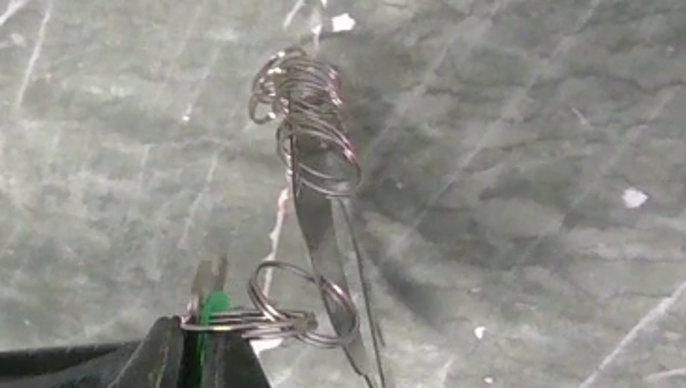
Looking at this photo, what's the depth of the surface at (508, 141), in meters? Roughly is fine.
0.28 m

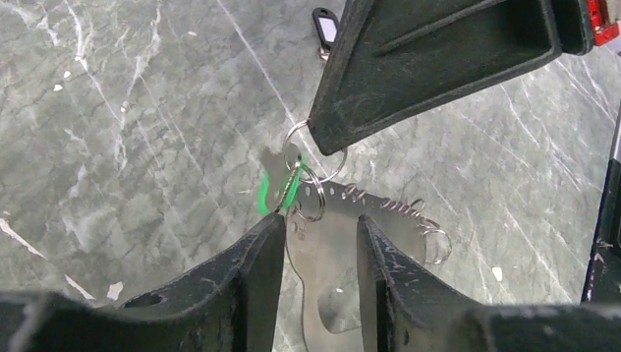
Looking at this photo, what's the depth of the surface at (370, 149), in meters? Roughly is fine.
0.31 m

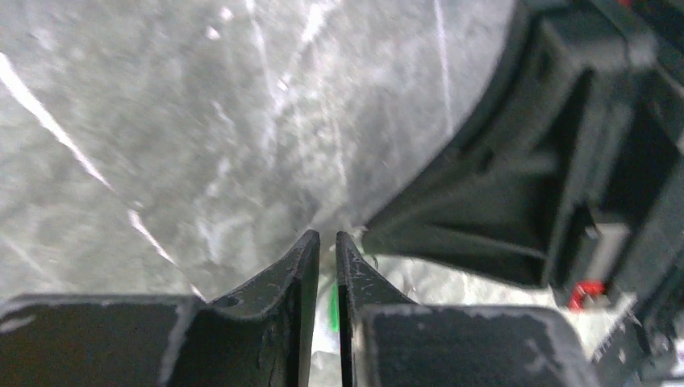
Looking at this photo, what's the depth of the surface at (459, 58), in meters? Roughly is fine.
0.21 m

